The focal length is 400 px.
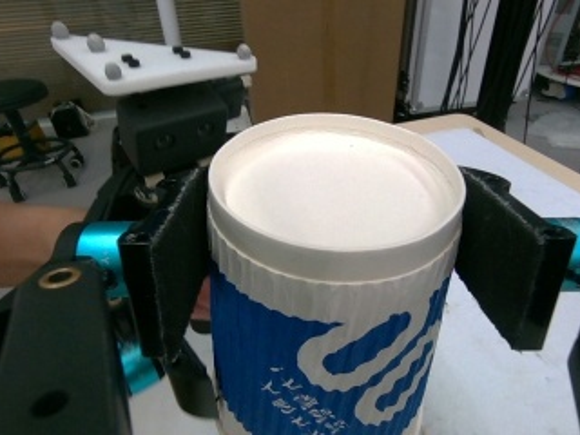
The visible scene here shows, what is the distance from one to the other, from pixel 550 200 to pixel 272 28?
157.3 centimetres

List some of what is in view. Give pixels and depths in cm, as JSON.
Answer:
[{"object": "cup", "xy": [334, 191], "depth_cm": 9.2}]

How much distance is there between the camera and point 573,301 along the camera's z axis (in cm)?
32.3

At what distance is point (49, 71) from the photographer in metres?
2.11

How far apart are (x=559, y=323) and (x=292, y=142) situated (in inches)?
12.08

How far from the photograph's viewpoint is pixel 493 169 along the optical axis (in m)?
0.50

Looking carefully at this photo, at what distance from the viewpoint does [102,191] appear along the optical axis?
17.5cm

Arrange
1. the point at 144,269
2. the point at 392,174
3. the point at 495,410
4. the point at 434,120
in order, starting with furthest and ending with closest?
the point at 434,120 > the point at 495,410 > the point at 392,174 > the point at 144,269

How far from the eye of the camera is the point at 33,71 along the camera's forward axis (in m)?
2.09

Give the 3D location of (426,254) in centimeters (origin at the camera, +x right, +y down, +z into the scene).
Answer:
(2.7, 0.7, 7.7)

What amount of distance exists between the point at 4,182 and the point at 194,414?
2.19 metres

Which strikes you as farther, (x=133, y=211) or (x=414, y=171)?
(x=133, y=211)

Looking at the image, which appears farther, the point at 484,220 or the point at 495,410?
the point at 495,410

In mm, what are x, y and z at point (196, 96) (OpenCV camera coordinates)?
(-38, -50, 162)

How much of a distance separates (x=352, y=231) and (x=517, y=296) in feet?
0.11

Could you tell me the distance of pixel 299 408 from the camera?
0.296 ft

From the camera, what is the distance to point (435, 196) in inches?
3.59

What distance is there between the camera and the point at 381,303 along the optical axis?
0.252ft
